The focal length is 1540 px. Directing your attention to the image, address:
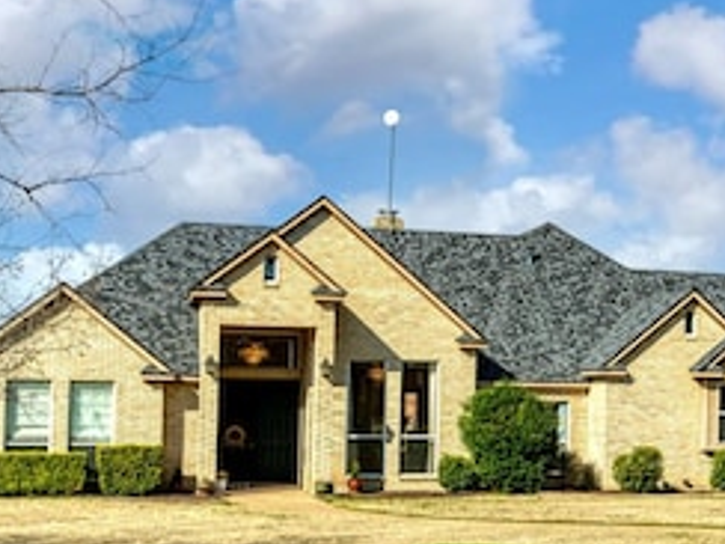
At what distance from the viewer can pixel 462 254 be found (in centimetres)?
4053

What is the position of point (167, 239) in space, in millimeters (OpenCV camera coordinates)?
(-4687, -829, 38762)

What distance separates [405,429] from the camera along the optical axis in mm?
34637

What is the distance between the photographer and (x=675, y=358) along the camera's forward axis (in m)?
35.8

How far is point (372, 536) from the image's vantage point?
23113mm

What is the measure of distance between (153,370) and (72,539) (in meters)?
10.3

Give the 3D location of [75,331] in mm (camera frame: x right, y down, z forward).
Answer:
(-5870, 1199, 33358)

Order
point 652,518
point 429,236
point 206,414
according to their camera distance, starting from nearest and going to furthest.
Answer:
point 652,518
point 206,414
point 429,236

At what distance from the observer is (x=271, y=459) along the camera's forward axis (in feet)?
122

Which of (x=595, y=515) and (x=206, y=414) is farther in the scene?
(x=206, y=414)

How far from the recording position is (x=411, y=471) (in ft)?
113

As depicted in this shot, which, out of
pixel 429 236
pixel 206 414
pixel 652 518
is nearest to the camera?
pixel 652 518

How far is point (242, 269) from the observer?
33219 mm

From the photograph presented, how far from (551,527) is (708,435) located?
12067 mm

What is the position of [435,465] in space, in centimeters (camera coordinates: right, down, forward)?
(165, 428, 3459)

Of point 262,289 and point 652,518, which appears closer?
point 652,518

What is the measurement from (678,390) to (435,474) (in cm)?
616

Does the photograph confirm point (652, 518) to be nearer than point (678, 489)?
Yes

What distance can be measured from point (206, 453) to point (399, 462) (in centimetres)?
421

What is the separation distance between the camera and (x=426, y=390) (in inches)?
1380

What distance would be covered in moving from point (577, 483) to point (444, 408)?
3910 millimetres

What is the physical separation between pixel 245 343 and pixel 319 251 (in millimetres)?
2693

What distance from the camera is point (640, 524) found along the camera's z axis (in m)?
25.1
